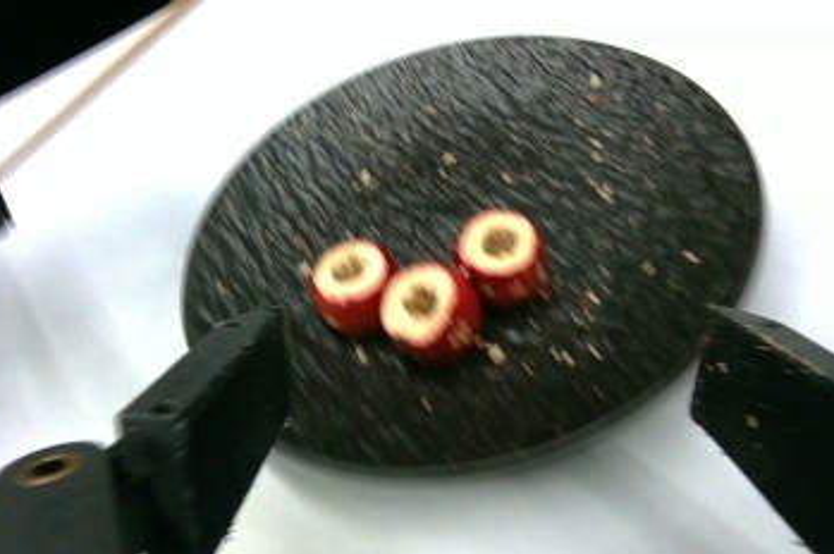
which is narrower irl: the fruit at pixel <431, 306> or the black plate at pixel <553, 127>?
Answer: fruit
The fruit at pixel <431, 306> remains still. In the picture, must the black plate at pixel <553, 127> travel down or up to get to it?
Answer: down
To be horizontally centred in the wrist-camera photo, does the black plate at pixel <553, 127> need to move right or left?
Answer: left
